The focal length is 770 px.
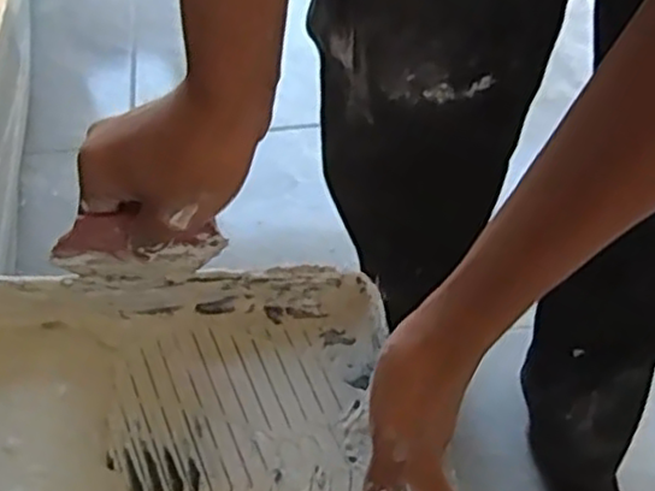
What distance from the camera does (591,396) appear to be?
29.91 inches

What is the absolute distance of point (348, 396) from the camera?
508 mm

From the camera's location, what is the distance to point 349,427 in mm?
494

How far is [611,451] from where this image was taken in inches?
32.53

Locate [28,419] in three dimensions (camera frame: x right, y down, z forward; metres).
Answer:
(-0.189, 0.110, 0.469)

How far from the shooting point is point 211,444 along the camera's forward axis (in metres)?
0.48

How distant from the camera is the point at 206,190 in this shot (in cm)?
38.2

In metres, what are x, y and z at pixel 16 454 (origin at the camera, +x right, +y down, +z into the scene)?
(-0.191, 0.128, 0.454)

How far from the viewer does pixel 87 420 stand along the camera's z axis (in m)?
0.48

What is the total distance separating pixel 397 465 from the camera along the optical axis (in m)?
0.40

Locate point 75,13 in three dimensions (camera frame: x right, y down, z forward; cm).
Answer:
(-45.9, -41.5, 140.4)

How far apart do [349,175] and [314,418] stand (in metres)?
0.25

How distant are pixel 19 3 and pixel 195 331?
0.94 metres

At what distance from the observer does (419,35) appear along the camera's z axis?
573mm

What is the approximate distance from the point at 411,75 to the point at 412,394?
0.29 metres

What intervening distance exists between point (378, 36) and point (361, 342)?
224 mm
